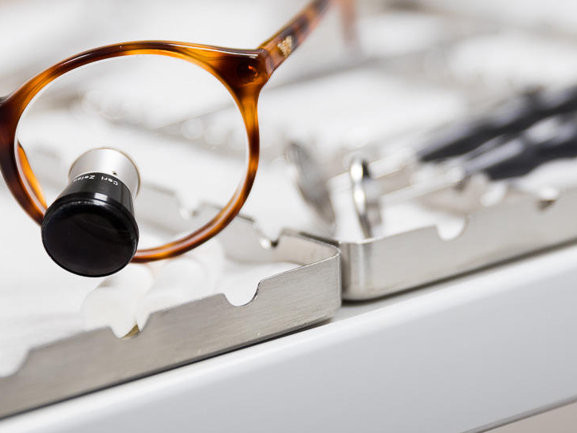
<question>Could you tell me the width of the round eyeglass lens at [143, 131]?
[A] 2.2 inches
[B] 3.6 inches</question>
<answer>A</answer>
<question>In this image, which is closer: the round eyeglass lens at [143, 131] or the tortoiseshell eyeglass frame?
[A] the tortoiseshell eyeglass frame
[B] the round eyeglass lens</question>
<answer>A</answer>
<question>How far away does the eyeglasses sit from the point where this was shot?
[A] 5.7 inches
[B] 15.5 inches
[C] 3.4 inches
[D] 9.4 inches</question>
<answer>B</answer>
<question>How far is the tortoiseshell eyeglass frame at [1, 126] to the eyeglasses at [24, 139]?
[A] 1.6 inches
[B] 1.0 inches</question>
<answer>A</answer>
